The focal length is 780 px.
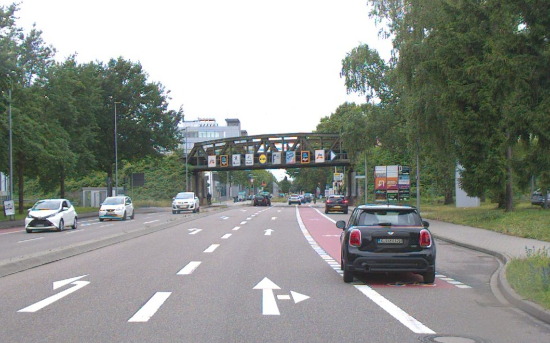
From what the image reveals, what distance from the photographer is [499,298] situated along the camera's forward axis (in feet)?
39.2

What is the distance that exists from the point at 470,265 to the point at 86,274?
8741 millimetres

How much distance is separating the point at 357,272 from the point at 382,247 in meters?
0.62

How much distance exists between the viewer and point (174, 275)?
14942 millimetres

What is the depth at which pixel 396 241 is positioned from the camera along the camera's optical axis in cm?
1356

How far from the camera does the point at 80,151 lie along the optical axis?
70.2m

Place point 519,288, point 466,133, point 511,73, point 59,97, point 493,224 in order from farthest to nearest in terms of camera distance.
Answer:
point 59,97 → point 466,133 → point 493,224 → point 511,73 → point 519,288

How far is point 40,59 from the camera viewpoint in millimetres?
61448

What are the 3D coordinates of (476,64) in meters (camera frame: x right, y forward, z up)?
(9.38, 36.47, 4.76)

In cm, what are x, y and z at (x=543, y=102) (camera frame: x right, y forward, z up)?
(968, 2819, 236)

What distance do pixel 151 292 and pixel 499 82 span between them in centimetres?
2059

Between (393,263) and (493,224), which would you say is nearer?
(393,263)

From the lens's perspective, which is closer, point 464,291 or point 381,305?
point 381,305

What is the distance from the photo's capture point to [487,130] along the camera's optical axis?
119 ft

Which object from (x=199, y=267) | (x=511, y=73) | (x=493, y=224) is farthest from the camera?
(x=493, y=224)

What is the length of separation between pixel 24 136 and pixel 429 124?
26257mm

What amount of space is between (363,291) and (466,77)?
25.6 meters

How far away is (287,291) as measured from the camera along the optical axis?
41.8 ft

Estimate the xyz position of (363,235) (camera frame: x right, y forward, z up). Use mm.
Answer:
(1558, 13711, -1080)

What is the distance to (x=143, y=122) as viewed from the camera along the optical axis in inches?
3097

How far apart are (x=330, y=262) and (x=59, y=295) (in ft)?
26.3

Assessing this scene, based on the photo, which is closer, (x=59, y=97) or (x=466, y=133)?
(x=466, y=133)

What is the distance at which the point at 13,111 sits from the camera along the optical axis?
5129 centimetres
